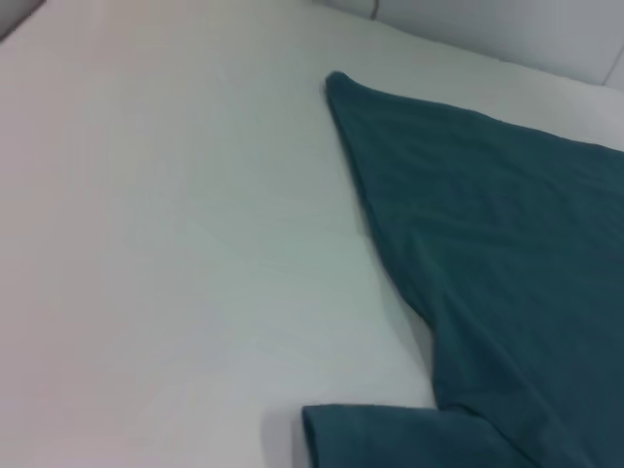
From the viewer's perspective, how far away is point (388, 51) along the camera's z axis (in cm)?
79.8

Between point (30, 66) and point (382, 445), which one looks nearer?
point (382, 445)

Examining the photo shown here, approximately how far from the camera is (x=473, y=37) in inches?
36.29

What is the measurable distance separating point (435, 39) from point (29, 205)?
0.747 meters

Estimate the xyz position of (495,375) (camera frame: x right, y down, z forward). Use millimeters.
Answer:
(99, 72, 312)

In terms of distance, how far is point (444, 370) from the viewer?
307mm

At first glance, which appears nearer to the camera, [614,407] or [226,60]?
[614,407]

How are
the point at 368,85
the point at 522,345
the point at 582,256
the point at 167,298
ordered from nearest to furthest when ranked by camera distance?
the point at 167,298, the point at 522,345, the point at 582,256, the point at 368,85

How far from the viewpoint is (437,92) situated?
71.1 centimetres

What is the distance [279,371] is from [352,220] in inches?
6.22

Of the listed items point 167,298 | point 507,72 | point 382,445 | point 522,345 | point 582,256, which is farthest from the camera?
point 507,72

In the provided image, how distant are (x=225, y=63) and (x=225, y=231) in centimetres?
28.9

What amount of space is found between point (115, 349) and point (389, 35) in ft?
2.374

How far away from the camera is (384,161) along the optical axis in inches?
19.57

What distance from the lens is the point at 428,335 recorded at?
13.02 inches

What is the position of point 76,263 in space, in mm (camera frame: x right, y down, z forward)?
(-115, 13, 299)

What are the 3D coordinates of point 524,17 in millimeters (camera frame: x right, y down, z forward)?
(331, -336, 909)

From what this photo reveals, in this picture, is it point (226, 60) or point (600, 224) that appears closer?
point (600, 224)

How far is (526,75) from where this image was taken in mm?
902

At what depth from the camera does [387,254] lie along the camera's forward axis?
0.384 metres

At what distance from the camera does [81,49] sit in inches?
20.39

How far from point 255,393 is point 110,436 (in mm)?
63

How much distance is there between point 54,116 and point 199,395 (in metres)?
0.252
